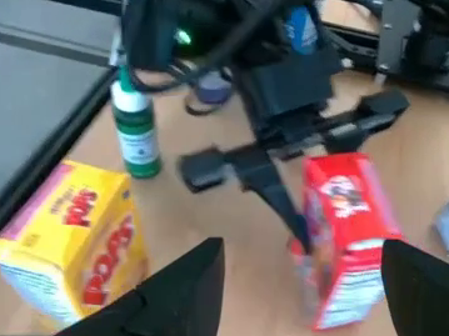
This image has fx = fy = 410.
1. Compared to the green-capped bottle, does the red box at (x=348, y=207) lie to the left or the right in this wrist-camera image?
right
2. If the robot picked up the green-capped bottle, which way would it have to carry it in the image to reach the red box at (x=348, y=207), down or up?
down
